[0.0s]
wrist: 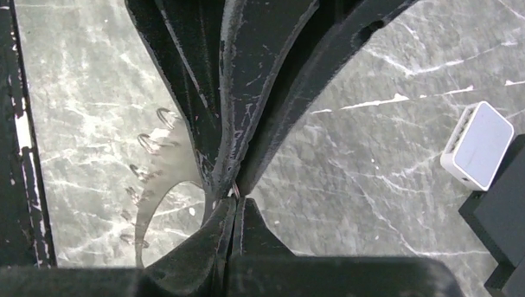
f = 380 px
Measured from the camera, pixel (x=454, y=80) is 20.4 inches away.
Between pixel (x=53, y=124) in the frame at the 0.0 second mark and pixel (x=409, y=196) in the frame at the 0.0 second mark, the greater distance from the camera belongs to pixel (x=409, y=196) in the frame at the 0.0 second mark.
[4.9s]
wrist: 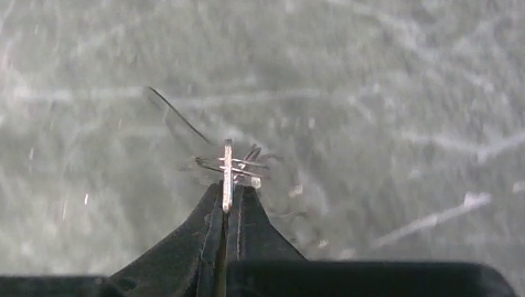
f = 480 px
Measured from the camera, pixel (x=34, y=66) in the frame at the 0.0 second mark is 14.1 inches away.
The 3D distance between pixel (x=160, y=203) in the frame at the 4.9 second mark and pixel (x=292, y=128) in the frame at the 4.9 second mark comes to 4.5 inches.
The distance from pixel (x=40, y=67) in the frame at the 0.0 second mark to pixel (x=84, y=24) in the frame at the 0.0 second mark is 2.4 inches.
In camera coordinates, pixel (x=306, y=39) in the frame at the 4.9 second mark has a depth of 14.6 inches.
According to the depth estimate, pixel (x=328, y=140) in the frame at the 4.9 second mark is 14.3 inches from the camera.
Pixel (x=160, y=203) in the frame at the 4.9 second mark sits 13.9 inches from the camera.
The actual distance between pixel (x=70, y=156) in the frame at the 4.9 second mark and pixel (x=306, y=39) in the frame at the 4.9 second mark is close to 7.8 inches.
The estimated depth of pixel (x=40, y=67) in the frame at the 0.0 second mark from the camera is 14.1 inches.
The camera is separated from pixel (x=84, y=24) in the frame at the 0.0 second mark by 14.8 inches.
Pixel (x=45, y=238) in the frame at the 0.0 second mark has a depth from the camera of 13.5 inches.
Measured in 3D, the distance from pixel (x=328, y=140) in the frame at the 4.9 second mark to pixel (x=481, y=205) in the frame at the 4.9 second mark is 5.0 inches.
